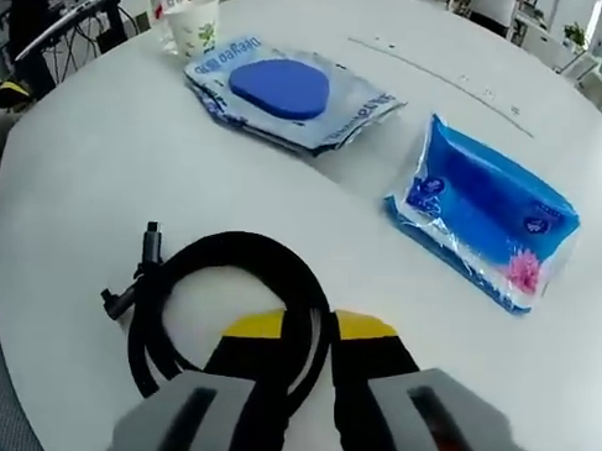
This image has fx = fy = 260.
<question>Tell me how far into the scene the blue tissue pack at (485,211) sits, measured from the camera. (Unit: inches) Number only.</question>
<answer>5.6</answer>
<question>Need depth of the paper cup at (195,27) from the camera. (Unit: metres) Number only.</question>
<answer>0.218</answer>
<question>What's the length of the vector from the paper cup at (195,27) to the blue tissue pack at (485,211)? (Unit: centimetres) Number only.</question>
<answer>33.5</answer>
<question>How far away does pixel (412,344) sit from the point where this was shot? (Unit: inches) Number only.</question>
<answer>4.7</answer>
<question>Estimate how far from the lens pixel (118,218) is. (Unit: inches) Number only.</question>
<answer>6.2</answer>
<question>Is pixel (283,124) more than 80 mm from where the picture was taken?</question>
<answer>yes</answer>
